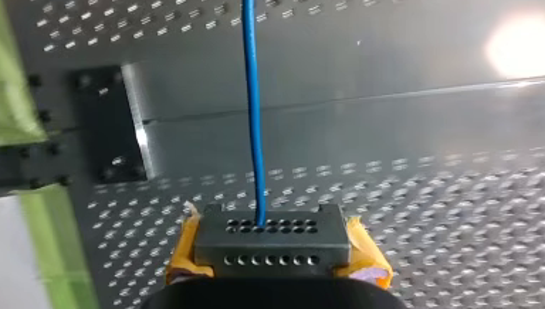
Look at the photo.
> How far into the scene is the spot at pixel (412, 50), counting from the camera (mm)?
Approx. 321 millimeters
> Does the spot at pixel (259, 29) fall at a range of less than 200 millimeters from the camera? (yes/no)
No
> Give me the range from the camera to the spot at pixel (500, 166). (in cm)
Approx. 33.2 centimeters
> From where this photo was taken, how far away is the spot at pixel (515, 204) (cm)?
Approx. 33.8 centimeters
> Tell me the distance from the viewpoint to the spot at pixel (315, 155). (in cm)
Approx. 34.8 centimeters
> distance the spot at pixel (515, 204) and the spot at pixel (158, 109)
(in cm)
Approx. 29.6 centimeters
